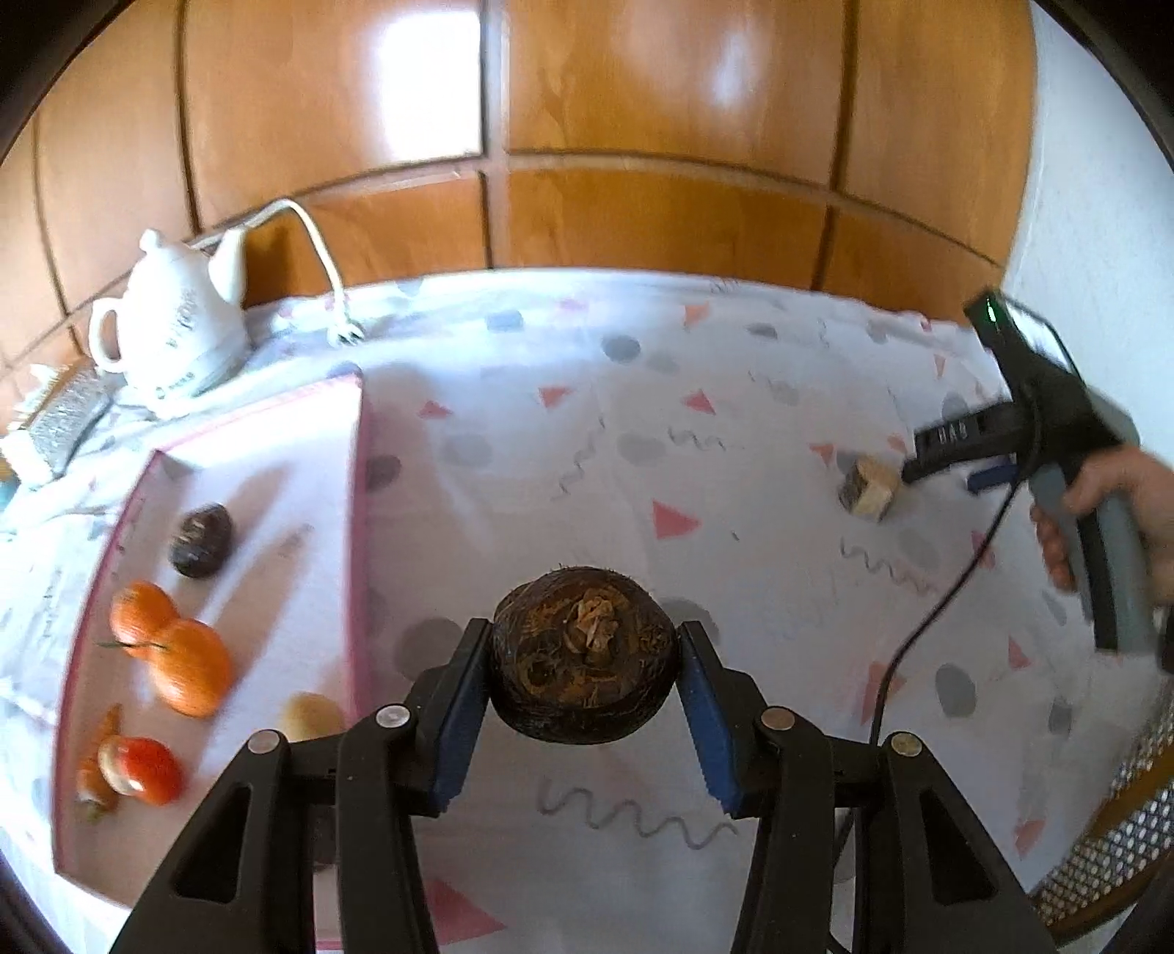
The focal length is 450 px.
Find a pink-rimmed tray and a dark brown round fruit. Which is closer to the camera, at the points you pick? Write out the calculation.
Pink-rimmed tray: pixel (283, 461), depth ≈ 24.8 cm
Dark brown round fruit: pixel (585, 650), depth ≈ 9.8 cm
Compare the depths: 9.8 < 24.8
Closer: dark brown round fruit
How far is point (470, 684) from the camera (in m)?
0.088
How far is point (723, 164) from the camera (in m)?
0.364
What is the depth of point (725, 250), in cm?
43.8
